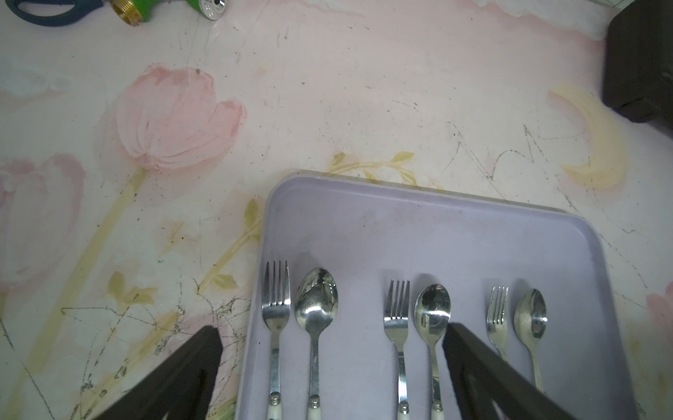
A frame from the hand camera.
Along the tool axis, the fork near column 277, row 287 sits beyond the tool tip by 3.6 inches.
The spoon near column 316, row 305 is located 4.2 inches from the end effector's fingertips.
I need to move sideways to line up with the fork near column 277, row 287, and the move is 1.9 inches left.
